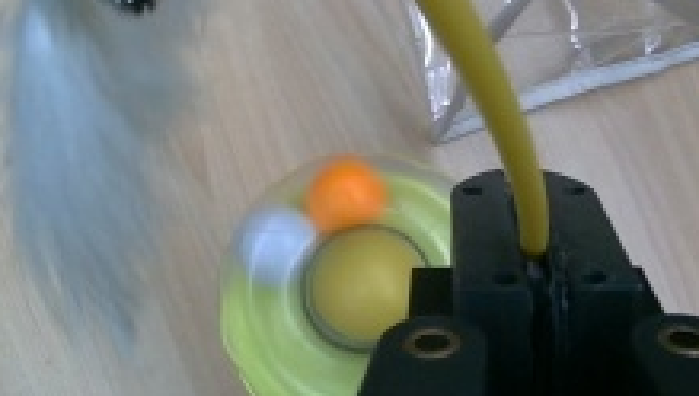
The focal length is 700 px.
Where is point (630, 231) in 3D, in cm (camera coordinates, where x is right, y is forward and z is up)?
(16.1, 37.8, -1.9)

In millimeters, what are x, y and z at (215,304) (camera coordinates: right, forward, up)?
(-61, 344, -50)

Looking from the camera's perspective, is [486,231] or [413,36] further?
[413,36]

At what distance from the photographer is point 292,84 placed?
36.2 centimetres

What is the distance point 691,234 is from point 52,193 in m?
0.337

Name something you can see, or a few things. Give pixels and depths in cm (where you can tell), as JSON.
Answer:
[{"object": "orange ball", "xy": [346, 186]}, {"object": "white feather tuft", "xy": [84, 116], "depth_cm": 34.8}]

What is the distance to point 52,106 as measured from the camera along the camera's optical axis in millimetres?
347

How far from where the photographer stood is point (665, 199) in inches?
15.08

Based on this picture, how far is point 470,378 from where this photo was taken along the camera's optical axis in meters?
0.065

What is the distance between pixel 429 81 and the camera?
14.62 inches

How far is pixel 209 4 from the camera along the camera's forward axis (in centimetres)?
36.2

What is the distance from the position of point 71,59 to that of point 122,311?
12.1cm

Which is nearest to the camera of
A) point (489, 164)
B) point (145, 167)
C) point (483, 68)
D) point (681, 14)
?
point (483, 68)

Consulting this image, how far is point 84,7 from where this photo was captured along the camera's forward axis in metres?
0.354

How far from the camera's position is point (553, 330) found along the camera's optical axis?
7.9 centimetres

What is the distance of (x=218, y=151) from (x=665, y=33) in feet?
0.873

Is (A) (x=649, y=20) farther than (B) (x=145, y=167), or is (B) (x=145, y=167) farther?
(A) (x=649, y=20)

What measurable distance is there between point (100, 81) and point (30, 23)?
4.1cm
